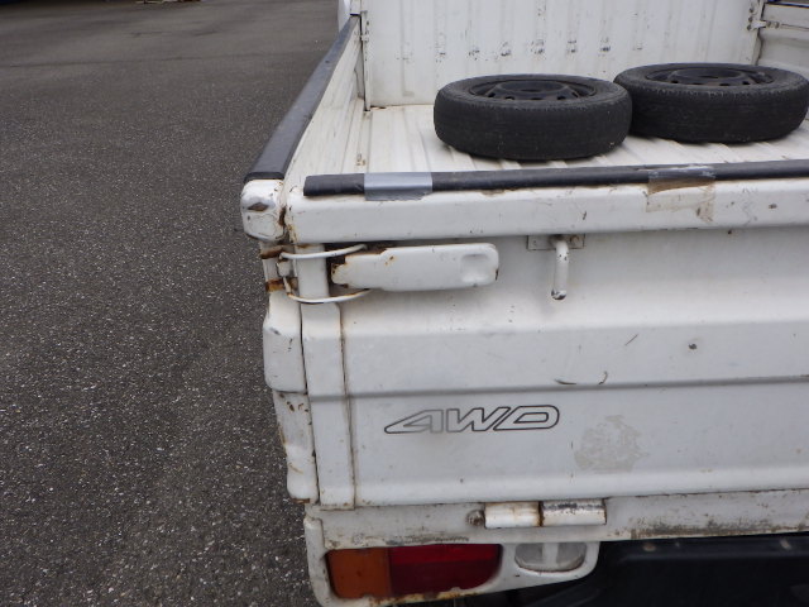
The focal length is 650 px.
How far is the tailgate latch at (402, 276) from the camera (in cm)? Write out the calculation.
Edges: (283, 279), (499, 259)
Actual span: about 16.6 cm
Span in pixels = sqrt((499 - 283)^2 + (279 - 259)^2) = 217 px
Distance = focal length * actual span / span in pixels = 650 * 16.6 / 217 = 49.7 cm
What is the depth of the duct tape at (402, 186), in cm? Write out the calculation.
Edges: (363, 186), (432, 186)
Actual span: about 5.1 cm
Span in pixels = 432 - 363 = 69 px
Distance = focal length * actual span / span in pixels = 650 * 5.1 / 69 = 48.0 cm
